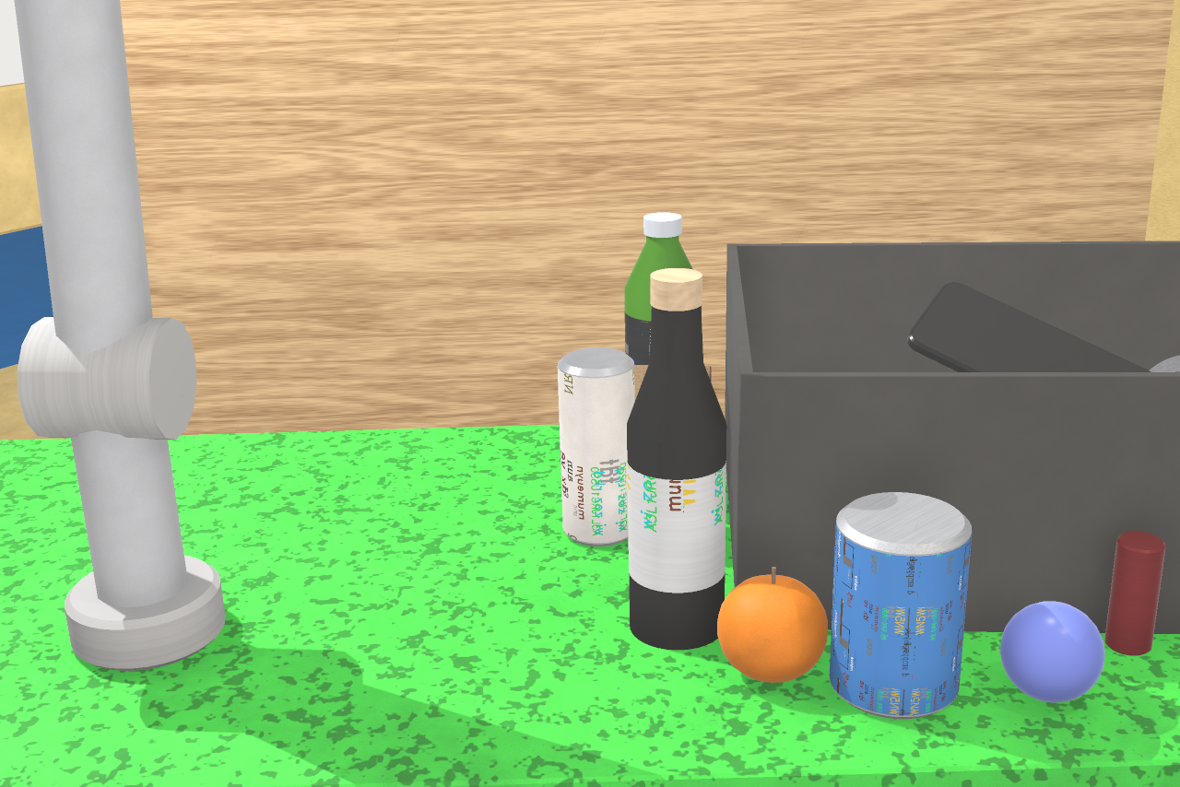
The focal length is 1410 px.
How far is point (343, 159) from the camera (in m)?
1.432
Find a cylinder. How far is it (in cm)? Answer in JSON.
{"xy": [1135, 593], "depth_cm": 83.3}
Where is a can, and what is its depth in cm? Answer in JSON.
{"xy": [899, 604], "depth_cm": 76.3}
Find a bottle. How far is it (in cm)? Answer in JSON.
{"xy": [676, 477], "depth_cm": 82.5}
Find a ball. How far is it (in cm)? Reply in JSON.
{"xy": [1052, 651], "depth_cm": 77.6}
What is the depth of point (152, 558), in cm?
85.7
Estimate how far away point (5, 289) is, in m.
4.031
